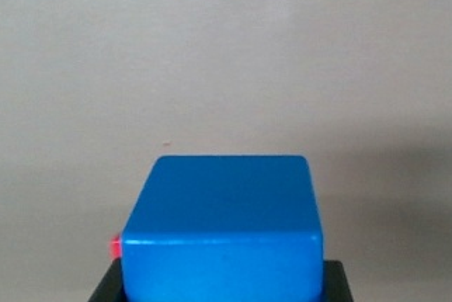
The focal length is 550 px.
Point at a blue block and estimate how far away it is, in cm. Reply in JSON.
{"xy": [222, 239], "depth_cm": 13.0}
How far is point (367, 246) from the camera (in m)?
0.36
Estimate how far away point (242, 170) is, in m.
0.16
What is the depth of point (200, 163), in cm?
17.2
